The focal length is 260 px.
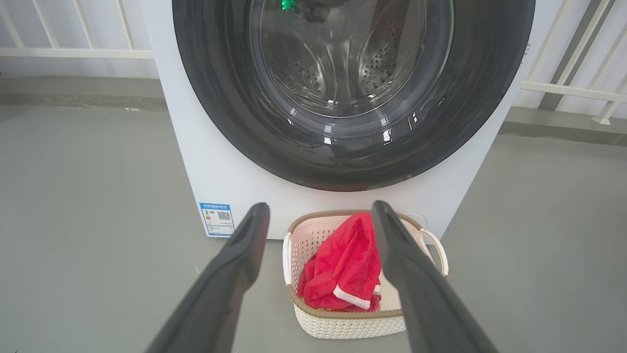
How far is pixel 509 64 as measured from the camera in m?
0.377

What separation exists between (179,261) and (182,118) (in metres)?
0.325

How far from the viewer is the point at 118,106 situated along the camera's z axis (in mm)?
1075

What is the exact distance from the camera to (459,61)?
0.422 metres

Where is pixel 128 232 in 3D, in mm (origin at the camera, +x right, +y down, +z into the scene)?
(-451, 138, 619)

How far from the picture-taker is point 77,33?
1045mm

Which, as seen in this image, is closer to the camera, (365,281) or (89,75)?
(365,281)

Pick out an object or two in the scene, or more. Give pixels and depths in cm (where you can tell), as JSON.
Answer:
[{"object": "door", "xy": [351, 88]}, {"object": "basket", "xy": [346, 326], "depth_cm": 45.4}, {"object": "clothes", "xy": [344, 271], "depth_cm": 49.0}]

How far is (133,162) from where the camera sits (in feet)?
2.714

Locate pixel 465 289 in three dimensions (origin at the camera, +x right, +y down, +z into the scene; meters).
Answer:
(0.376, 0.279, 0.597)

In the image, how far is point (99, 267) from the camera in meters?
0.539

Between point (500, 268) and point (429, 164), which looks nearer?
point (429, 164)

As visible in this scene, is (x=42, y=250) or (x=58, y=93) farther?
(x=58, y=93)

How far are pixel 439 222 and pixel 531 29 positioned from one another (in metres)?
0.420

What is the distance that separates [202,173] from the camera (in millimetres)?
547

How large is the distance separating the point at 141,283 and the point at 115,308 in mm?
61

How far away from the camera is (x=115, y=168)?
2.608 ft

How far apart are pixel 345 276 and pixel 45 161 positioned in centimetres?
97.0
